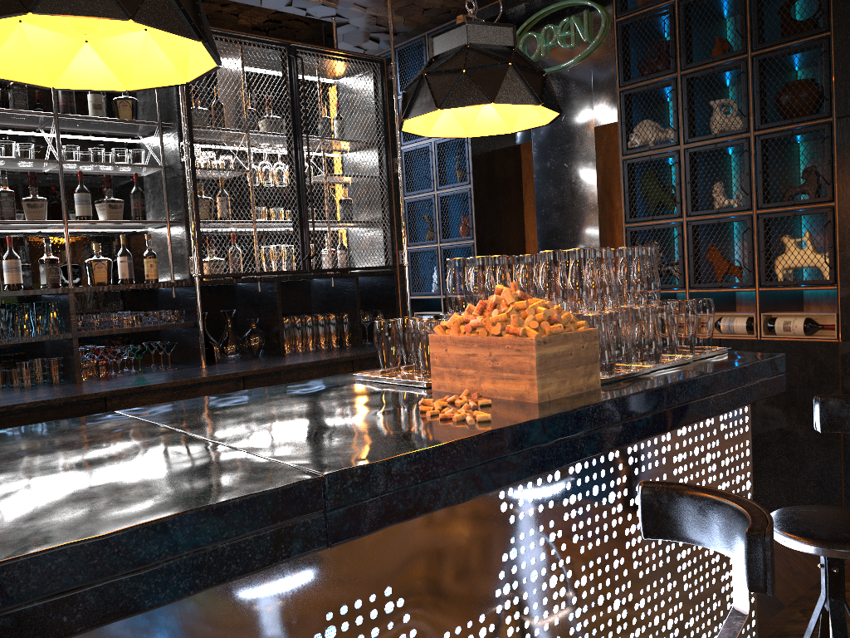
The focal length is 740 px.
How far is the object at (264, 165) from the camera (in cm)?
483.3
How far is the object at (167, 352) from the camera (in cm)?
432.7
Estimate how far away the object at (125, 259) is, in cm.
435.4
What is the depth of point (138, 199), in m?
4.35
